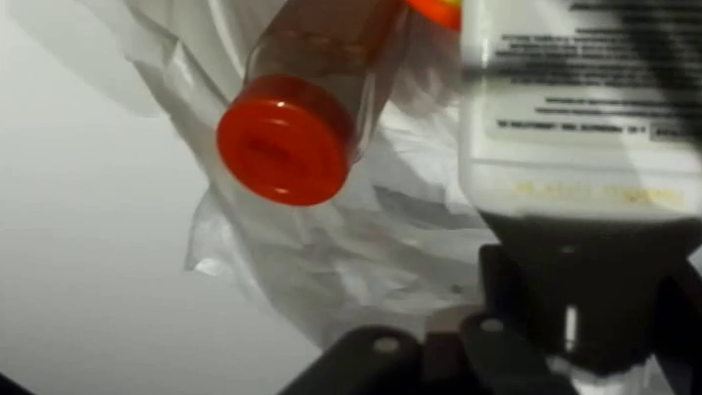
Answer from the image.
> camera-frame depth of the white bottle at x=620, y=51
12.4 cm
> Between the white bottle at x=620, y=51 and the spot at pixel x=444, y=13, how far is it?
13.5 cm
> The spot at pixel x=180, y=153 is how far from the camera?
41.8 cm
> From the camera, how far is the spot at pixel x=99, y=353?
60.2 cm
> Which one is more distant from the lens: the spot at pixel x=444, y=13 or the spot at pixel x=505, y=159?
the spot at pixel x=444, y=13
